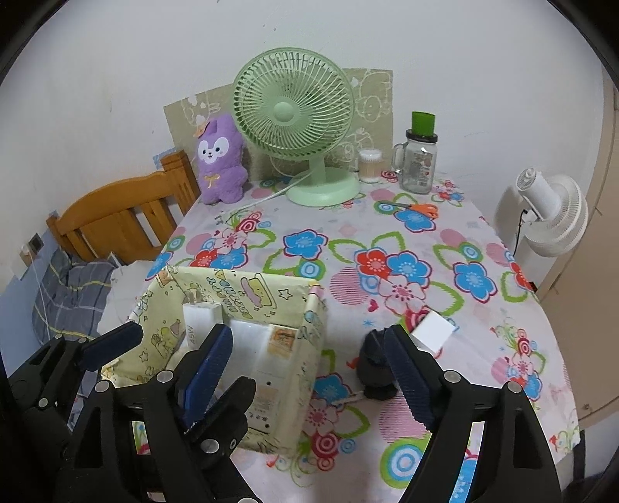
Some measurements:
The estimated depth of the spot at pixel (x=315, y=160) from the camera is 0.48 m.
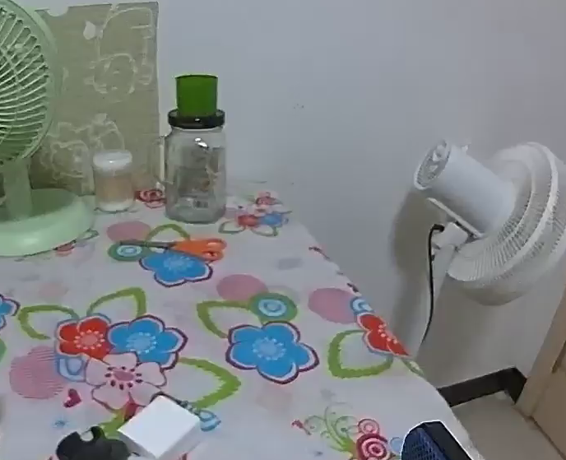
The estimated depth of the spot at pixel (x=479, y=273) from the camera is 0.78 m.
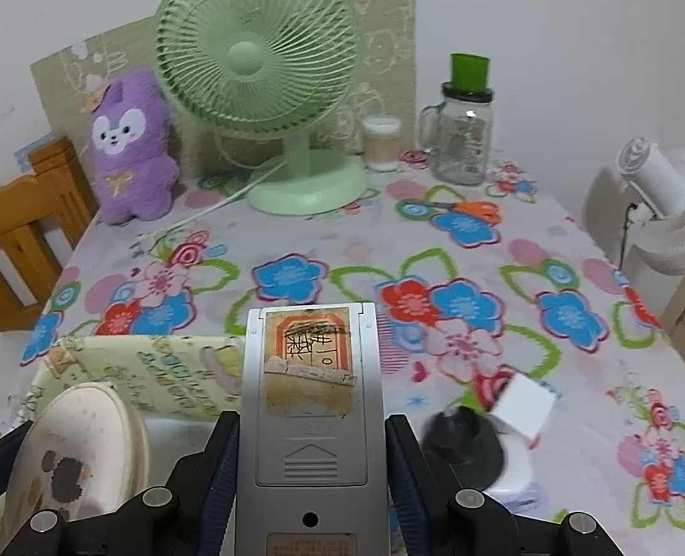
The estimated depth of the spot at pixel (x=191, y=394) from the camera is 0.23 m.
